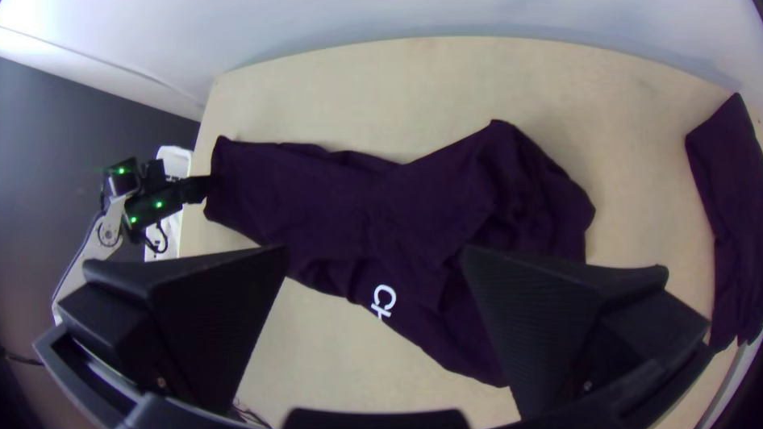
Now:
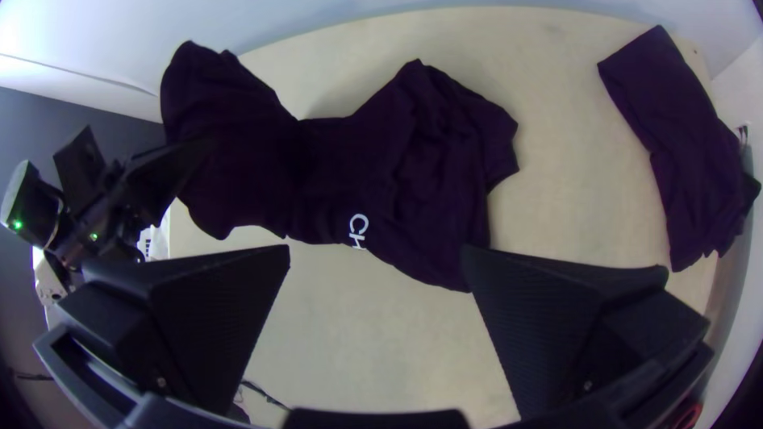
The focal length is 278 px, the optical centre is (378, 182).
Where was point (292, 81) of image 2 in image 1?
[337, 103]
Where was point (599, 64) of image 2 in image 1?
[687, 136]
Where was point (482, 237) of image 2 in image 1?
hidden
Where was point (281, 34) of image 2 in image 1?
[325, 42]
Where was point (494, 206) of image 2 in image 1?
hidden
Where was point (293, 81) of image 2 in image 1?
[338, 102]
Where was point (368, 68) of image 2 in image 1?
[435, 103]
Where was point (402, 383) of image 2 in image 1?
out of view
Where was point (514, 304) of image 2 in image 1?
on the gripper
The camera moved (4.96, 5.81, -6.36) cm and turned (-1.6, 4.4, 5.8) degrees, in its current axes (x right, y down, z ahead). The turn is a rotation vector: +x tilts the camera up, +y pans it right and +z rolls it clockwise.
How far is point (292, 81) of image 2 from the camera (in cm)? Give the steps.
In image 1: (337, 103)
Lens distortion: too large to triangulate
Depth ≈ 45.6 cm
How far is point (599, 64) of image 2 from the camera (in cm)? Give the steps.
In image 1: (687, 136)
Lens distortion: too large to triangulate
Depth ≈ 23.9 cm
